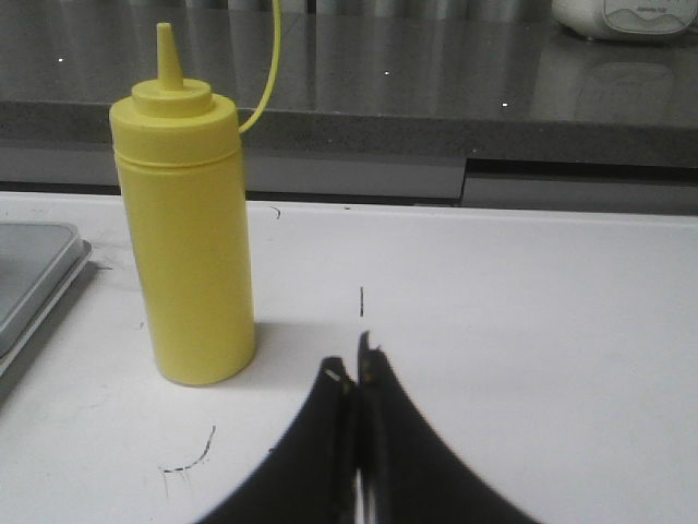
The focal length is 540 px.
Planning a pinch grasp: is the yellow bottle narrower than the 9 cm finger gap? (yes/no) yes
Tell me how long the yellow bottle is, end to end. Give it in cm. approximately 19.9 cm
